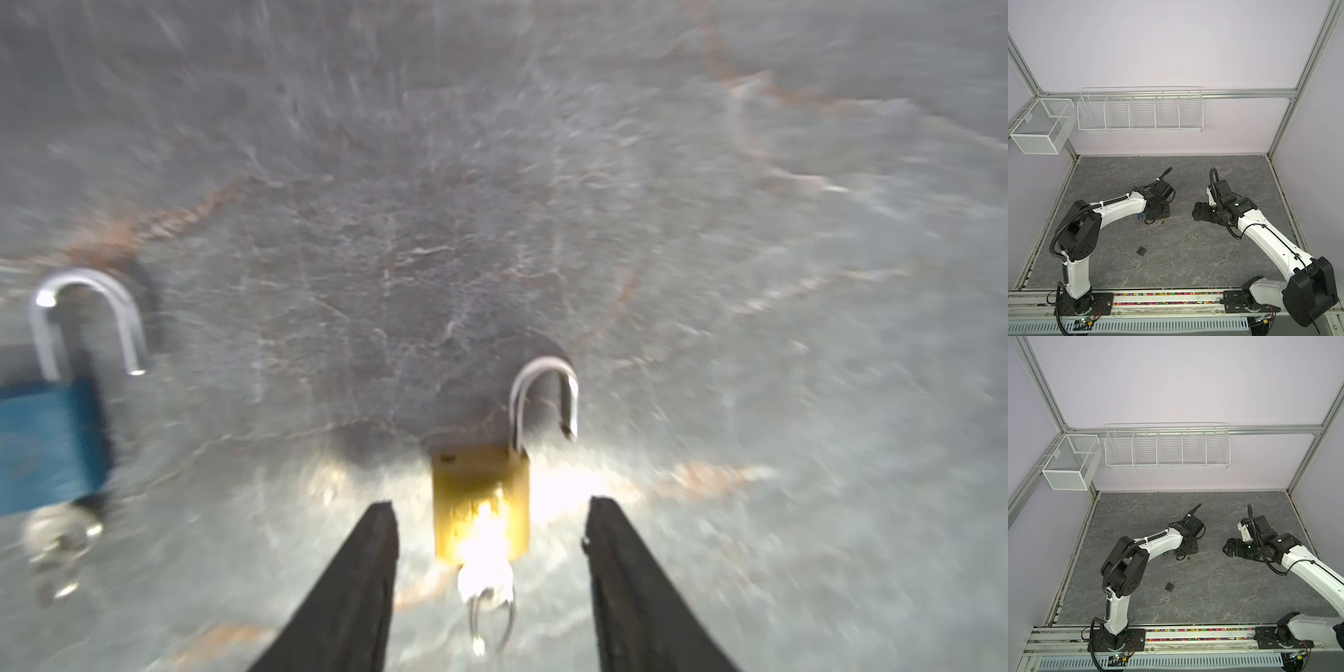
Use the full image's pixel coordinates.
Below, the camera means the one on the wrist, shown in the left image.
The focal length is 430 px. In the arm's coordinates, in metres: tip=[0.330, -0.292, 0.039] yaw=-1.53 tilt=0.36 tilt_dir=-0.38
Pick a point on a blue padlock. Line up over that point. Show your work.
Blue padlock: at (22, 445)
Where the gripper would land: (474, 503)
Error right in the image ≈ -0.097 m
Error up in the image ≈ 0.020 m
Image right, in the arm's axes = (cos(yaw), sin(yaw)) = (cos(-1.53), sin(-1.53)) = (0.041, -0.999)
Image up, in the arm's axes = (-sin(yaw), cos(yaw)) = (0.999, 0.041)
Move = error right × image right + error up × image up = -0.097 × (0.041, -0.999) + 0.020 × (0.999, 0.041) = (0.016, 0.098) m
Goal = tip + move = (0.330, -0.292) + (0.016, 0.098) = (0.346, -0.194) m
Length of the move = √(0.016² + 0.098²) = 0.099 m
Lined up before the move (within 0.02 m)? 0.099 ≥ 0.02, so no
